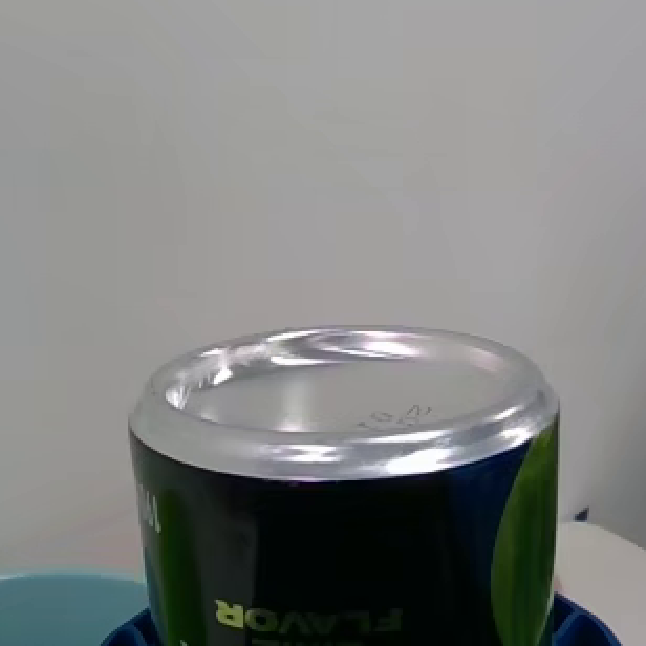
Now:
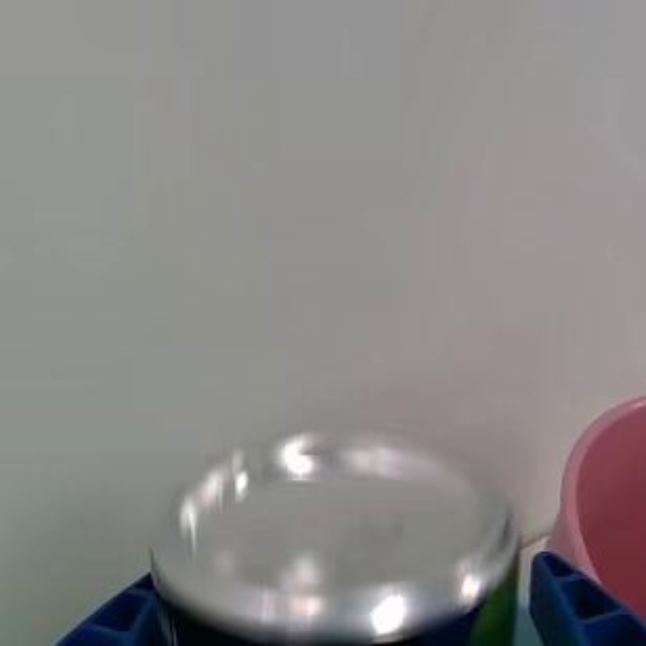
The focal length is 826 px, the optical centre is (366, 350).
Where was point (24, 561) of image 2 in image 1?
out of view
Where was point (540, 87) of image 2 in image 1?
[220, 282]
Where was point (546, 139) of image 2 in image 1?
[234, 318]
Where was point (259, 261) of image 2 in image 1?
[11, 402]
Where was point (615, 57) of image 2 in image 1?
[278, 263]
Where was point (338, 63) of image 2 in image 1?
[58, 269]
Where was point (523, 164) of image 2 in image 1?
[219, 335]
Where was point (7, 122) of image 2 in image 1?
out of view
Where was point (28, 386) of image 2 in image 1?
out of view
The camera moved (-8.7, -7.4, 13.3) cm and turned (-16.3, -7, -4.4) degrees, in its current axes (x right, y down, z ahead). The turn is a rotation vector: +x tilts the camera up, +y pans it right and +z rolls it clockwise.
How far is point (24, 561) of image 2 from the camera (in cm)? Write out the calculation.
Match in image 1: out of view, so can't triangulate
Estimated depth ≈ 29.9 cm
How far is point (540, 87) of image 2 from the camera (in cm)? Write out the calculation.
Match in image 1: (220, 282)
Lens distortion: small
With the camera's turn undone = (220, 282) rotated by (16.3, 7, 4.4) degrees = (332, 28)
Shift in x = 332 − 540 = -208 px
Pixels from centre = 332 − 366 = -34 px
Depth = (focal length × move right − pixels from centre × move ahead) ÷ shift = (826 × (-8.7) − (-34) × 13.3) ÷ (-208) = (-7186.2 − (-452.2)) ÷ (-208) = -6734 ÷ (-208) = 32.4 cm
